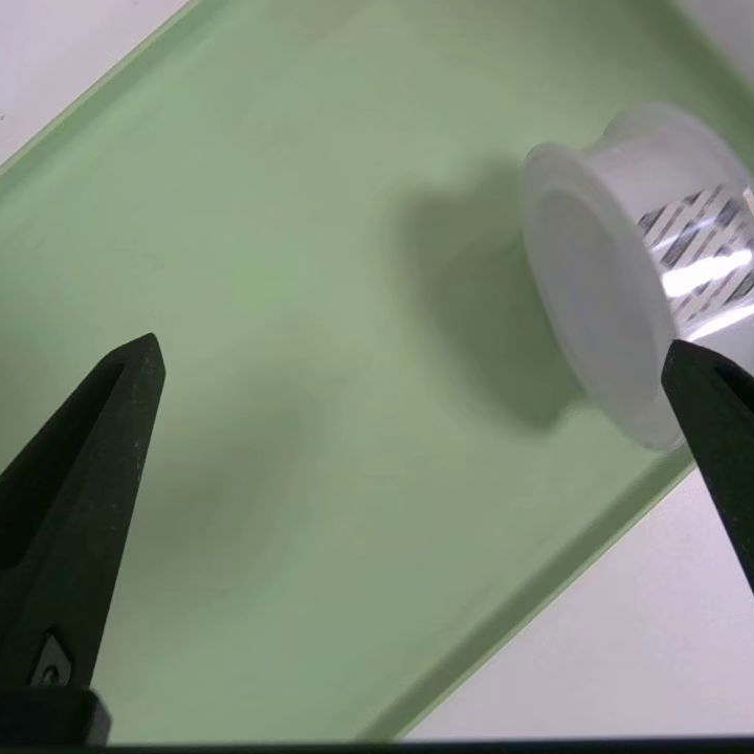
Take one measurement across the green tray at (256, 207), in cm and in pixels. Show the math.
True size ≈ 27.6 cm
Edges: (93, 87), (552, 594)
Size in pixels = √((552 − 93)² + (594 − 87)²) = 684 px
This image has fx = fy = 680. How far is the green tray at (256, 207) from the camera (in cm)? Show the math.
Distance = focal length × true size / size in pixels = 680 × 27.6 / 684 = 27.4 cm
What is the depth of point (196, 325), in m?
0.27
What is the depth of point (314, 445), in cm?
27.4
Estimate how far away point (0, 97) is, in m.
0.28
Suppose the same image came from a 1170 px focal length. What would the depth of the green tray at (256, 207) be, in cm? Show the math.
Distance = focal length × true size / size in pixels = 1170 × 27.6 / 684 = 47.2 cm
